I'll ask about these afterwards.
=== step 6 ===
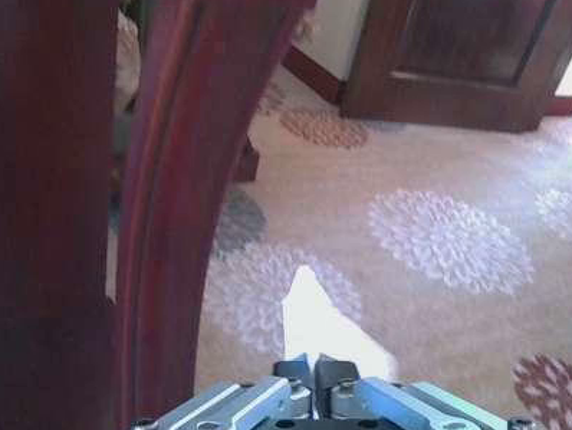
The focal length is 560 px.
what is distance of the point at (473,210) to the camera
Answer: 1.59 metres.
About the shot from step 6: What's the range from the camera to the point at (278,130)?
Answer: The point at (278,130) sits about 1.78 metres away.
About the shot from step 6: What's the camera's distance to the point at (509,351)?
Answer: Maybe 1.12 metres.
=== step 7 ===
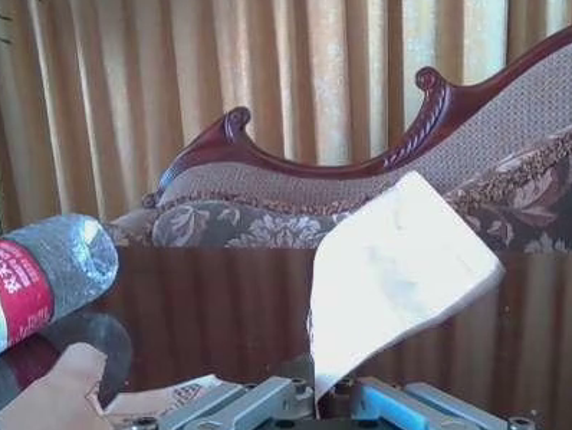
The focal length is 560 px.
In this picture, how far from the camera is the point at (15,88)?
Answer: It's about 2.48 metres away.
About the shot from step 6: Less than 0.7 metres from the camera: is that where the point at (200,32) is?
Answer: yes
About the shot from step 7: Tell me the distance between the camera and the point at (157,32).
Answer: Close to 2.28 metres.
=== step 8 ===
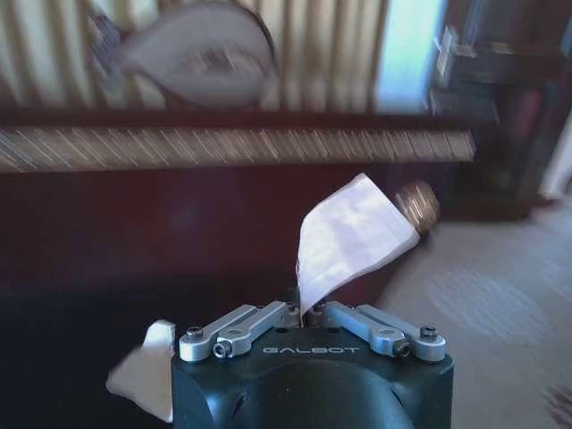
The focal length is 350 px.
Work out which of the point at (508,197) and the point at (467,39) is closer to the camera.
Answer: The point at (467,39) sits closer.
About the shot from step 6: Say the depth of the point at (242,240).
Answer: About 1.25 metres.
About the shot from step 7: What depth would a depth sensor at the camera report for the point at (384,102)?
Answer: Maybe 2.11 metres.
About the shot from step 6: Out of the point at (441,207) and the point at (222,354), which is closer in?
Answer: That would be the point at (222,354).
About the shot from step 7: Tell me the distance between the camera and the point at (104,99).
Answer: Roughly 2.40 metres.
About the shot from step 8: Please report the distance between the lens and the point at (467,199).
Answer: Estimated at 1.98 metres.
